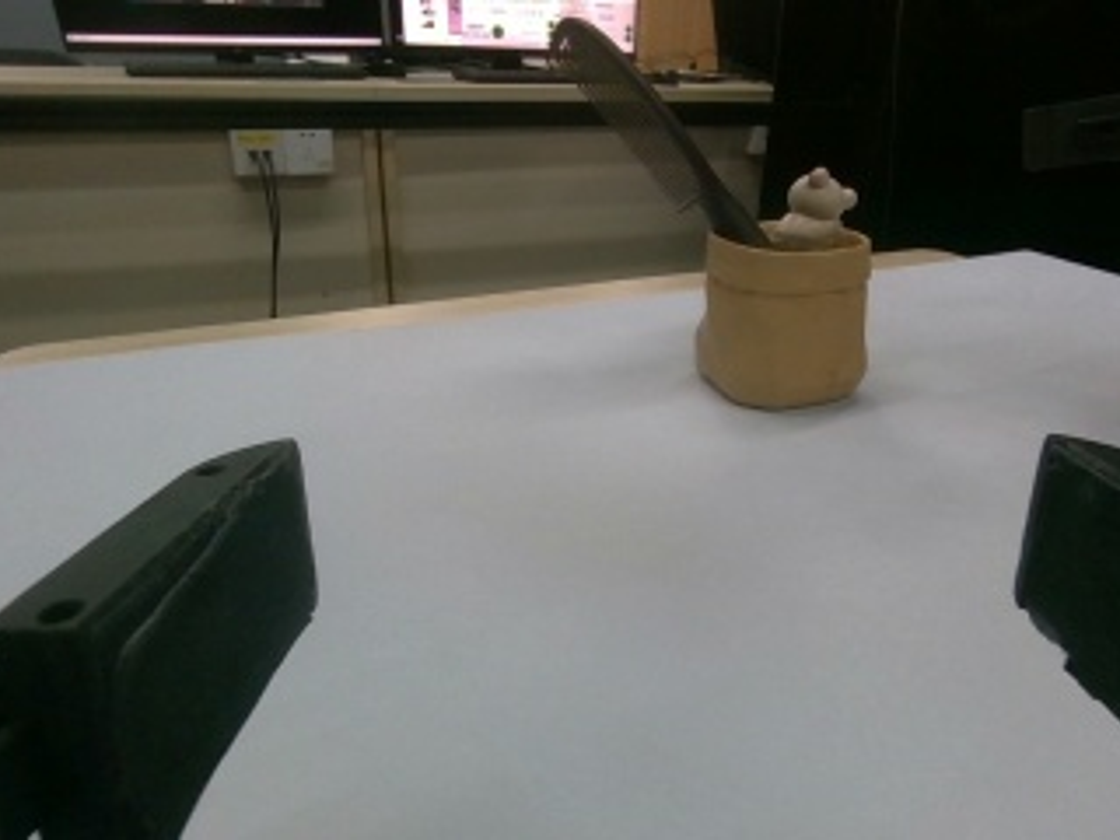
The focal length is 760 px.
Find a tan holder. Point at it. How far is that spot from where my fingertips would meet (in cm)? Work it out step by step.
Where the fingertips would meet: at (653, 471), depth ≈ 11.4 cm
Tan holder: at (782, 334), depth ≈ 35.2 cm
Forward = object depth - fingertip depth = 35.2 - 11.4 = 23.8 cm
Right of the fingertips ≈ 8.0 cm
Down from the fingertips ≈ -4.8 cm
Total distance = √(forward² + right² + down²) = √(23.8² + 8.0² + (-4.8)²) = 25.6 cm
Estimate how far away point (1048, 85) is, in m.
1.038
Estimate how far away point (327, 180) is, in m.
1.404
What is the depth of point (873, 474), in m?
0.320
